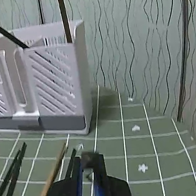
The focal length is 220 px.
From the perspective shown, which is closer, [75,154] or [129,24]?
[75,154]

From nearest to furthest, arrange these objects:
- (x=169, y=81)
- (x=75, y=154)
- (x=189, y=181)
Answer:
1. (x=189, y=181)
2. (x=75, y=154)
3. (x=169, y=81)

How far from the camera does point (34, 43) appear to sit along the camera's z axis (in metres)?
0.356

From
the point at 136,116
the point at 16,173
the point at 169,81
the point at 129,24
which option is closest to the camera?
the point at 16,173

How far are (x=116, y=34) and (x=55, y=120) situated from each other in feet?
1.225

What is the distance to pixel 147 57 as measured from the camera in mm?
642

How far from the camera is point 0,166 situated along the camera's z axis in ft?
1.058

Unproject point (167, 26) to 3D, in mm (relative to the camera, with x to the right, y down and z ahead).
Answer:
(197, -202, 574)

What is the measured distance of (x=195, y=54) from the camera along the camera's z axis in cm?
57.1

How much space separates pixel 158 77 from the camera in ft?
2.164

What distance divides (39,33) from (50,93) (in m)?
0.121

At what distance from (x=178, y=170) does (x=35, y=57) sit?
268 mm

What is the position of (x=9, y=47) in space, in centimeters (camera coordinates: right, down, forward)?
(-14.7, -8.6, 33.8)

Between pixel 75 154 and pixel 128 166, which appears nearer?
pixel 128 166

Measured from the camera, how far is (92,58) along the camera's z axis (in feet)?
2.305

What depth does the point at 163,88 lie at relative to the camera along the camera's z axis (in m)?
0.670

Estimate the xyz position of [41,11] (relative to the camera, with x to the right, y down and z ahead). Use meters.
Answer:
(-0.183, -0.289, 0.672)

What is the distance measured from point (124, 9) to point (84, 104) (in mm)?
367

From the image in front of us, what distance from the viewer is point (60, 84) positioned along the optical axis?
0.340 metres

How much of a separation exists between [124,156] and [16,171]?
6.67 inches

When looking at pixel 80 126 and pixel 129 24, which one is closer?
pixel 80 126

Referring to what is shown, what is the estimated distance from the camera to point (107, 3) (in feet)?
1.967

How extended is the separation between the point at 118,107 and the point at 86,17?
0.333 m
